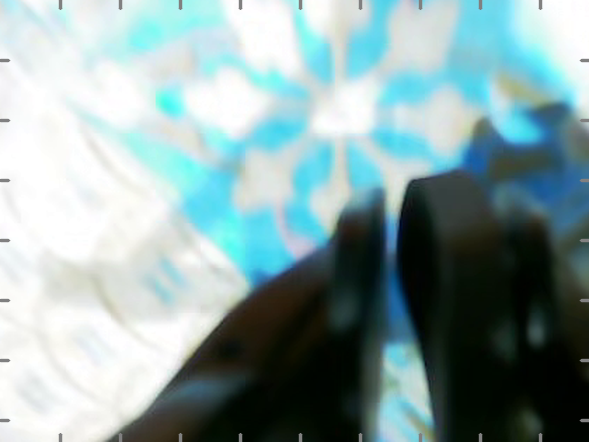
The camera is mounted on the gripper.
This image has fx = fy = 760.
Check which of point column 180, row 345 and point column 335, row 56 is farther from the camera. Point column 180, row 345
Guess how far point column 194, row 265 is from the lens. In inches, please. About 7.4 inches
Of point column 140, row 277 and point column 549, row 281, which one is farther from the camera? Point column 140, row 277
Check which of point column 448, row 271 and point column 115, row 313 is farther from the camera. Point column 115, row 313
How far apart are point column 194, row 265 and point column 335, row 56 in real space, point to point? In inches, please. About 2.4 inches
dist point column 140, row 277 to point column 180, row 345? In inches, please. About 0.8 inches
